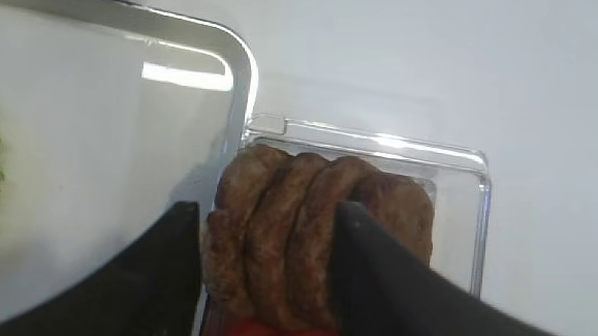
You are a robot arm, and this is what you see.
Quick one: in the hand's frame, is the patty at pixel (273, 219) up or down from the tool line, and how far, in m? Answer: down: 0.052m
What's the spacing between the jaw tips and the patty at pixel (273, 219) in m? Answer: 0.109m
